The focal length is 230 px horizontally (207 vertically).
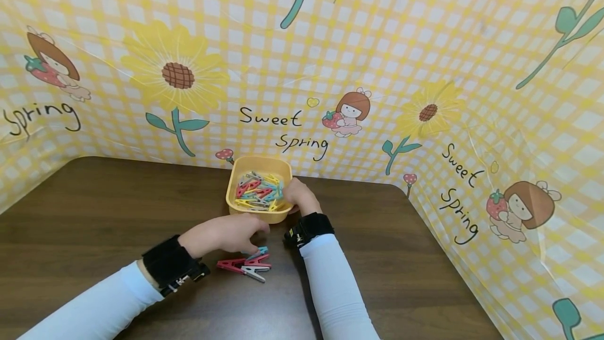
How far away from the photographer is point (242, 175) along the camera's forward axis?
69.0cm

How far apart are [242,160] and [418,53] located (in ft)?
1.777

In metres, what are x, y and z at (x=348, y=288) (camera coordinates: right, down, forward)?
(0.067, 0.236, 0.413)

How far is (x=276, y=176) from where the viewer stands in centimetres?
72.3

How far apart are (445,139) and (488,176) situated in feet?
0.642

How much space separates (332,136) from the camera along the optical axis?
26.93 inches

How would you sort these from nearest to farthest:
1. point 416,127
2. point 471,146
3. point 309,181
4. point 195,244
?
1. point 195,244
2. point 471,146
3. point 416,127
4. point 309,181

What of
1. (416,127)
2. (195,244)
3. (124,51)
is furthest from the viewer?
(416,127)

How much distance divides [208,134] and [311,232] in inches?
15.03

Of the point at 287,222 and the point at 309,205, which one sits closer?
the point at 309,205

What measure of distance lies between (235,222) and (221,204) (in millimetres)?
218

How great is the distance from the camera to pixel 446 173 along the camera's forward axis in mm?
659

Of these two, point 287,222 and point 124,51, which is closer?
point 124,51

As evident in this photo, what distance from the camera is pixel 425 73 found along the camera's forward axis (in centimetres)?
55.4

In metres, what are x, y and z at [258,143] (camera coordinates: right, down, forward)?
(-0.151, -0.084, 0.658)

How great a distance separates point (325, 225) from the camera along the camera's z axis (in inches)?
19.08

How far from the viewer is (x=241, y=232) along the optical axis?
390mm

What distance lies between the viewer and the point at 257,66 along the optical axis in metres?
0.472

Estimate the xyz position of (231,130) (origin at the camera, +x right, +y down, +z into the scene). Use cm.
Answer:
(-20.7, -11.4, 59.7)

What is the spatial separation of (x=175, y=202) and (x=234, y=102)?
30.6 centimetres

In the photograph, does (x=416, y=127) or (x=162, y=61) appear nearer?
(x=162, y=61)

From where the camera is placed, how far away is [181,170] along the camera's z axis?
0.677 m

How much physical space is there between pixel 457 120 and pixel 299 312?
0.657m
